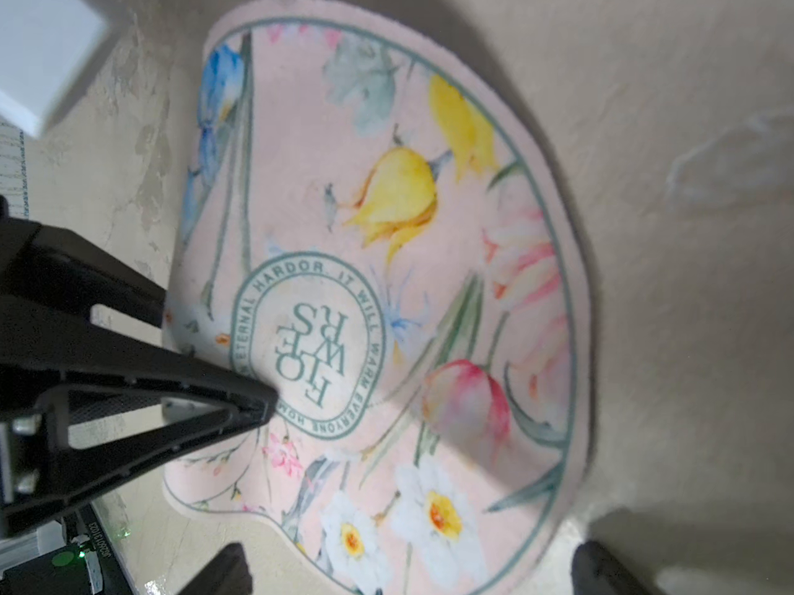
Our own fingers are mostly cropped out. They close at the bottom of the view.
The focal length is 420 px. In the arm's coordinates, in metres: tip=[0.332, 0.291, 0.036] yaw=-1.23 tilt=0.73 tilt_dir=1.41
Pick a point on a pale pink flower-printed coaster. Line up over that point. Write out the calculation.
Pale pink flower-printed coaster: at (379, 267)
Spot straight below the gripper: (475, 519)
Error right in the image ≈ -0.027 m
Error up in the image ≈ 0.065 m
Image right, in the arm's axes = (cos(yaw), sin(yaw)) = (cos(-1.23), sin(-1.23)) = (0.334, -0.942)
Image up, in the arm's axes = (-sin(yaw), cos(yaw)) = (0.942, 0.334)
Move = error right × image right + error up × image up = -0.027 × (0.334, -0.942) + 0.065 × (0.942, 0.334) = (0.052, 0.047) m
New position = tip + move = (0.332, 0.291) + (0.052, 0.047) = (0.384, 0.338) m
Length of the move = √(0.052² + 0.047²) = 0.070 m
Lined up to begin with (within 0.02 m)? 0.070 ≥ 0.02, so no
